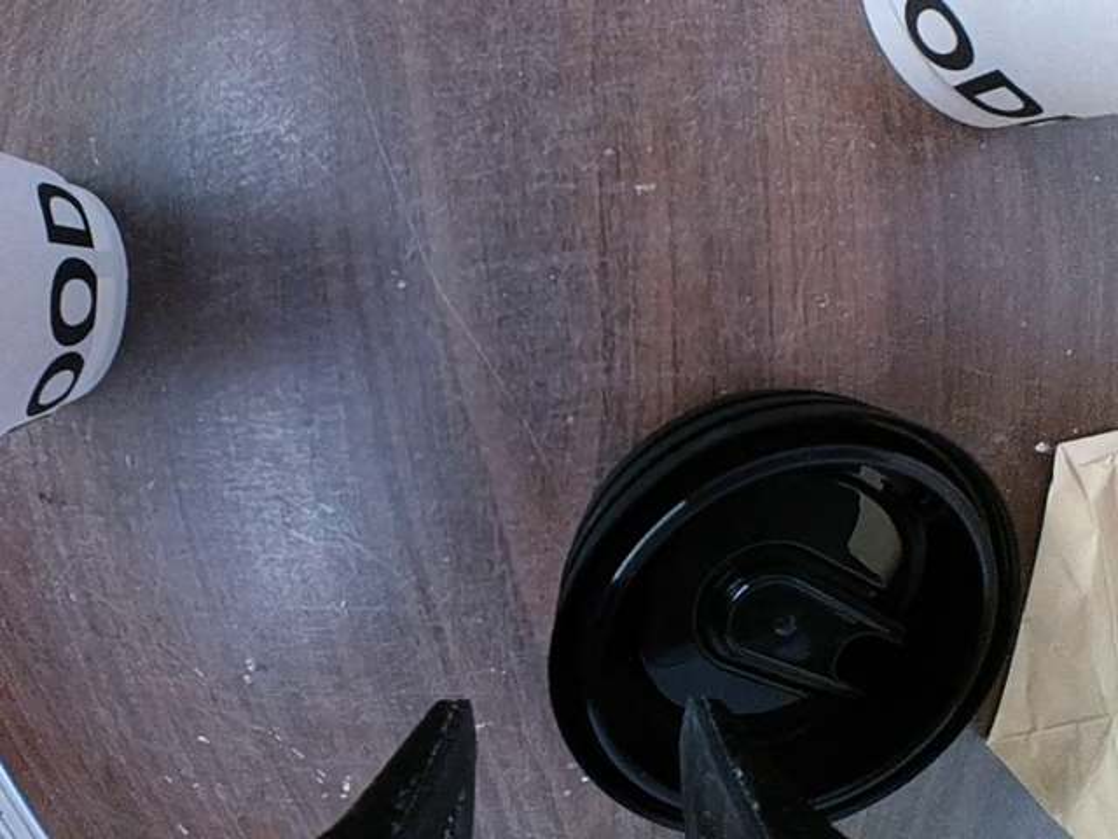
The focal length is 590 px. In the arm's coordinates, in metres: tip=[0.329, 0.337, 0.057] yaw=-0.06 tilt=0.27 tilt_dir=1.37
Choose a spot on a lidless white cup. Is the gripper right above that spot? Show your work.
Lidless white cup: at (63, 266)
Spot straight below the gripper: (576, 725)
Gap right in the picture ≈ -0.107 m
Gap up in the picture ≈ 0.088 m
Picture right, in the arm's axes = (cos(yaw), sin(yaw)) = (cos(-0.06), sin(-0.06)) = (0.998, -0.060)
Picture up, in the arm's axes = (-sin(yaw), cos(yaw)) = (0.060, 0.998)
Move = gap right × picture right + gap up × picture up = -0.107 × (0.998, -0.060) + 0.088 × (0.060, 0.998) = (-0.102, 0.094) m
Goal = tip + move = (0.329, 0.337) + (-0.102, 0.094) = (0.227, 0.431) m
Distance to move = √((-0.102)² + 0.094²) = 0.139 m
Lined up (within 0.02 m)? 0.139 ≥ 0.02, so no
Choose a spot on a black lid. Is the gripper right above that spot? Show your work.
Black lid: at (797, 558)
Spot straight below the gripper: (576, 725)
Gap right in the picture ≈ 0.044 m
Gap up in the picture ≈ 0.024 m
Picture right, in the arm's axes = (cos(yaw), sin(yaw)) = (cos(-0.06), sin(-0.06)) = (0.998, -0.060)
Picture up, in the arm's axes = (-sin(yaw), cos(yaw)) = (0.060, 0.998)
Move = gap right × picture right + gap up × picture up = 0.044 × (0.998, -0.060) + 0.024 × (0.060, 0.998) = (0.045, 0.021) m
Goal = tip + move = (0.329, 0.337) + (0.045, 0.021) = (0.374, 0.358) m
Distance to move = √(0.045² + 0.021²) = 0.050 m
Lined up (within 0.02 m)? 0.050 ≥ 0.02, so no
